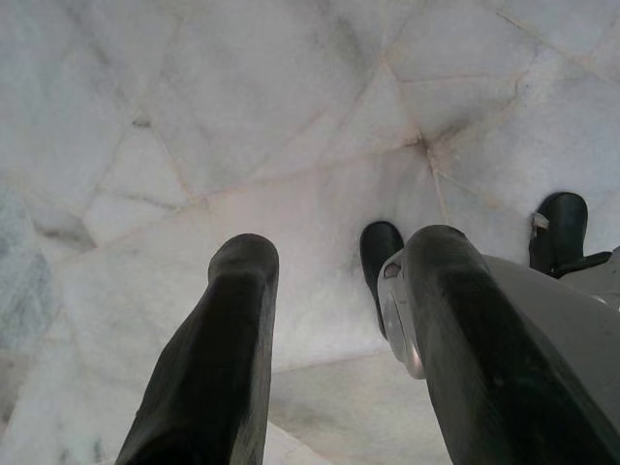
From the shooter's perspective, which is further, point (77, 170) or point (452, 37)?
point (77, 170)

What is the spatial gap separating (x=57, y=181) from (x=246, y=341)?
2.440ft

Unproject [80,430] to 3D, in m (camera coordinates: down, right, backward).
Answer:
(0.357, -0.419, -0.714)

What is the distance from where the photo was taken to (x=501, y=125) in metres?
0.58

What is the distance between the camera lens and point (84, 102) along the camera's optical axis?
646 mm

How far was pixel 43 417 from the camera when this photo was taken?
72.2 centimetres

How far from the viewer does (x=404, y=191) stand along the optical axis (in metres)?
0.60

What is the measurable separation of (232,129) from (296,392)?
17.28 inches

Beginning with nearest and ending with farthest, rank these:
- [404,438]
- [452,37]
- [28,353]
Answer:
1. [452,37]
2. [404,438]
3. [28,353]

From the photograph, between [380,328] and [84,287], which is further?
[84,287]

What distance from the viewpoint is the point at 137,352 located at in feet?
2.25

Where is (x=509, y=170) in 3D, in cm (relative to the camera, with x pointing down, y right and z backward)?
(-9.3, 29.2, -58.3)

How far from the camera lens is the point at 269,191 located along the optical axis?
624 mm

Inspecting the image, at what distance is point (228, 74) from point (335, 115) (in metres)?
0.18

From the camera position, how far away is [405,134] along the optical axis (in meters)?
0.59

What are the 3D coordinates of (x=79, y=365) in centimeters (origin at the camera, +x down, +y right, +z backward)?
(23.6, -41.5, -70.4)

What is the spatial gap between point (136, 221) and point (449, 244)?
65.5cm

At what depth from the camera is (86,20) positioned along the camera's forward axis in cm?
63.3

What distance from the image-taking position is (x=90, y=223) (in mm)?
669

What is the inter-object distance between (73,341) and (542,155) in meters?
0.83

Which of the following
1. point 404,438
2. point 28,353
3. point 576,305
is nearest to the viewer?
point 576,305

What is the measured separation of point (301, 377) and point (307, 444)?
0.12 metres

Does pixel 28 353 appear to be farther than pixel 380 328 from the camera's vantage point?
Yes
